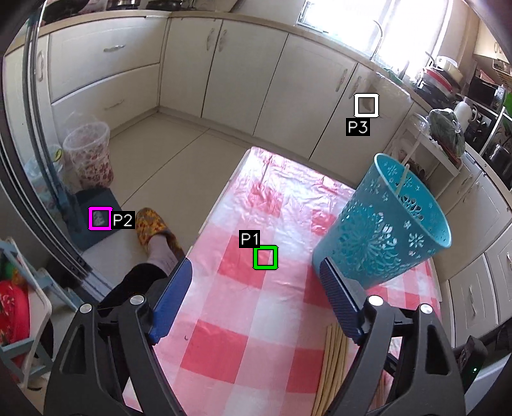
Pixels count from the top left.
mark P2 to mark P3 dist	50.4 inches
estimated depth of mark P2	23.5 inches
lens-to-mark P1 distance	9.4 inches
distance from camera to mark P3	29.5 inches
